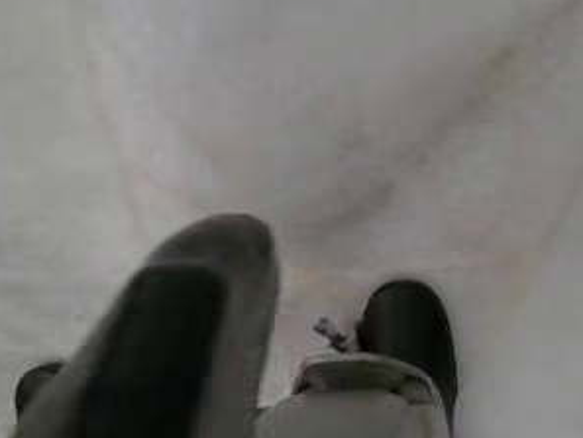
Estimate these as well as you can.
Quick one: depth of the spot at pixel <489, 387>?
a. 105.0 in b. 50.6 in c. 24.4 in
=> c
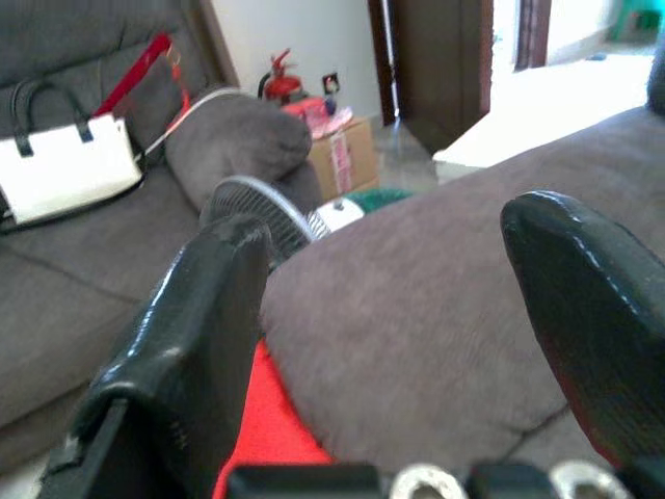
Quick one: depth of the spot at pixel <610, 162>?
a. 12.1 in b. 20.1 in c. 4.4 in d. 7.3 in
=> b
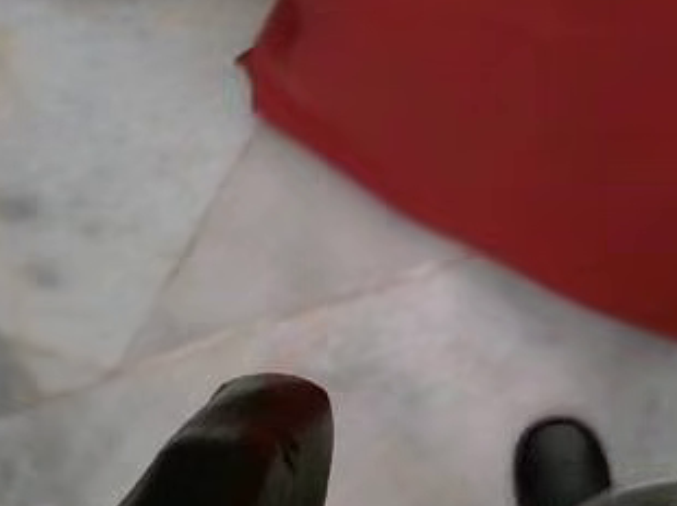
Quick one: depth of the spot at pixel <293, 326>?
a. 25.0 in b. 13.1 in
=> a
